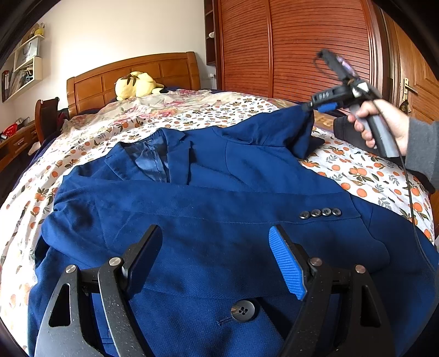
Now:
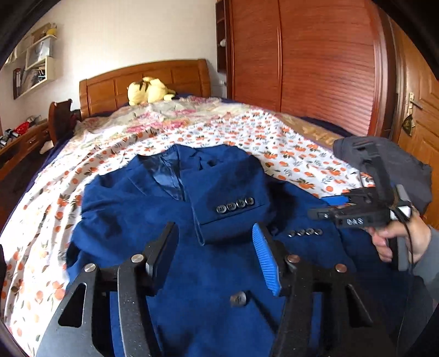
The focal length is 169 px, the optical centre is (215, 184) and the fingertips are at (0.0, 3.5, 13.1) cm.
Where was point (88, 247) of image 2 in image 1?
[55, 241]
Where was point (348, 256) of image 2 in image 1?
[374, 238]
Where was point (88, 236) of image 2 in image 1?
[55, 229]
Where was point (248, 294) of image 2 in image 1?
[257, 302]
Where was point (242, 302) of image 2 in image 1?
[248, 314]
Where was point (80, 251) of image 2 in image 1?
[49, 248]
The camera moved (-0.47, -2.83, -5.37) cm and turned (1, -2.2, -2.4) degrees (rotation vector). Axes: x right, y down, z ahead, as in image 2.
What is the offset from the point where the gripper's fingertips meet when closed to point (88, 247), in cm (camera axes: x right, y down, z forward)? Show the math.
Same point in image 1: (55, 241)
Lens distortion: too large to triangulate
Depth ~ 18.6 cm
Right of the camera ~ -18.8 cm
Down from the camera ~ 9.2 cm
Offset = (right, down, depth) - fingertips = (-18.8, 9.2, 18.6) - (0.0, 3.5, 13.1) = (-18.8, 5.7, 5.5) cm
Would the fingertips close on that exact spot? no
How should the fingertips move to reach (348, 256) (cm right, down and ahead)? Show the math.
Same point in image 1: (374, 238)
Lens distortion: too large to triangulate
Depth ~ 16.3 cm
Right of the camera ~ 18.4 cm
Down from the camera ~ 9.8 cm
Offset = (right, down, depth) - fingertips = (18.4, 9.8, 16.3) - (0.0, 3.5, 13.1) = (18.4, 6.3, 3.2) cm
Would the fingertips close on that exact spot? no
